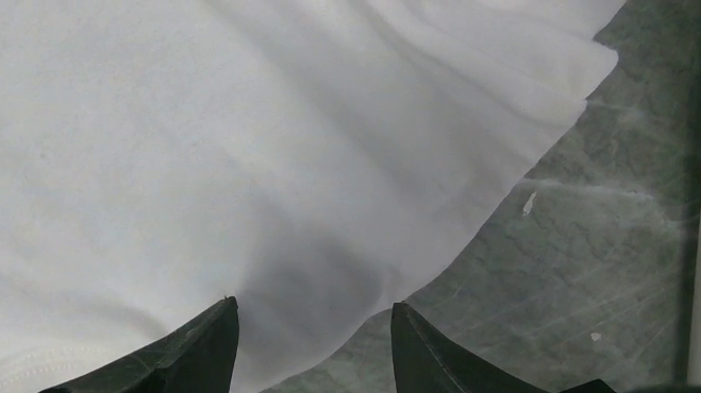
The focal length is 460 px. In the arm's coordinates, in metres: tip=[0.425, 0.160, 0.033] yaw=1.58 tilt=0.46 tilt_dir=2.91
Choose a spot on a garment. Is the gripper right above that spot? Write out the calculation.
Garment: at (148, 156)
Where the gripper would land: (308, 280)
Gap right in the picture ~ -0.049 m
Gap up in the picture ~ 0.047 m
Picture right, in the arm's axes = (cos(yaw), sin(yaw)) = (cos(1.58), sin(1.58)) = (-0.009, 1.000)
Picture up, in the arm's axes = (-sin(yaw), cos(yaw)) = (-1.000, -0.009)
Move = gap right * picture right + gap up * picture up = -0.049 * (-0.009, 1.000) + 0.047 * (-1.000, -0.009) = (-0.047, -0.049) m
Goal = tip + move = (0.425, 0.160) + (-0.047, -0.049) = (0.378, 0.111) m
Length of the move = sqrt((-0.047)**2 + (-0.049)**2) = 0.068 m
Lined up (within 0.02 m)? 0.068 >= 0.02, so no
